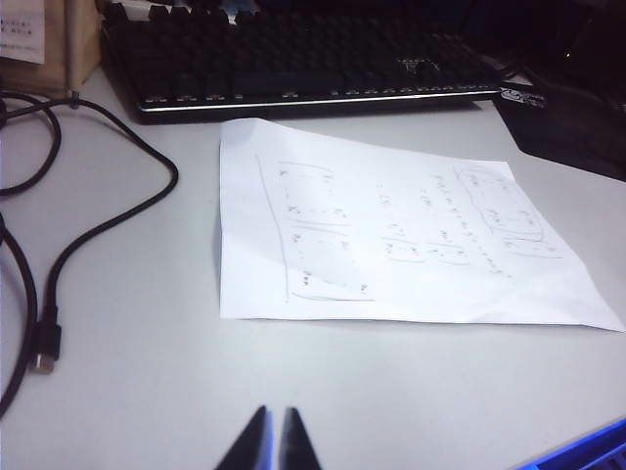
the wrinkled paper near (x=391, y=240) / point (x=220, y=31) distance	10.4 inches
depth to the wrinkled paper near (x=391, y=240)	12.9 inches
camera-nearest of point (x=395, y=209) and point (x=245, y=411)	Point (x=245, y=411)
